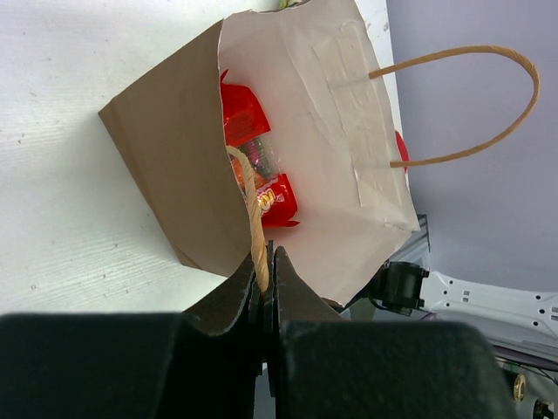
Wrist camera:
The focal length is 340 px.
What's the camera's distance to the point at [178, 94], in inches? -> 8.9 in
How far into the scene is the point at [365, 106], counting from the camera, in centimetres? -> 27.8 cm
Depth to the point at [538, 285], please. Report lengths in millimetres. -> 705 mm
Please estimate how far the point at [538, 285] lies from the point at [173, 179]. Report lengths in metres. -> 0.773 m
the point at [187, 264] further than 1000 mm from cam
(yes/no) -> no
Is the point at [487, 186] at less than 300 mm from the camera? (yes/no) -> no
